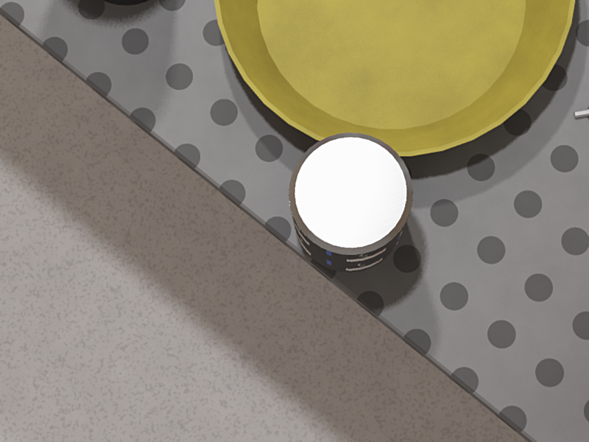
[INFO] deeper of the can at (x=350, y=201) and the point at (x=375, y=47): The point at (x=375, y=47)
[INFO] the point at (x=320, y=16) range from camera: 88 centimetres
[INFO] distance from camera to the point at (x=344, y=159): 75 centimetres
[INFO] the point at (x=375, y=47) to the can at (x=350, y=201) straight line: 16 centimetres
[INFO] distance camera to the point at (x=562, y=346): 84 centimetres
